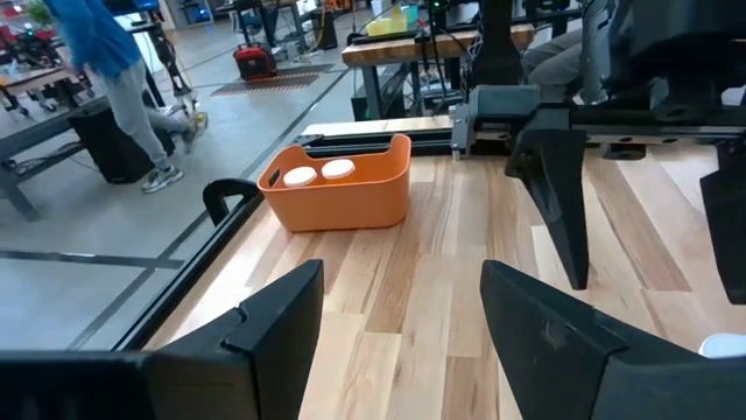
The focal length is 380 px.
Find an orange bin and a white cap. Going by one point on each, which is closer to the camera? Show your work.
Orange bin: at (366, 203), depth ≈ 47.2 cm
White cap: at (340, 167), depth ≈ 53.4 cm
Comparison: 47.2 < 53.4
Answer: orange bin
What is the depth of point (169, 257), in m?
1.997
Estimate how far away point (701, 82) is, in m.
0.163
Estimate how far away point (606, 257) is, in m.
0.396
